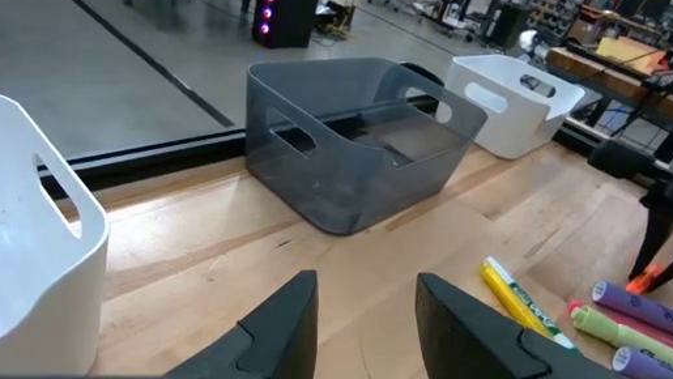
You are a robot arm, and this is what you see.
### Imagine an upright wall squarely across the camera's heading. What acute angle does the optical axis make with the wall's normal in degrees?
about 31 deg

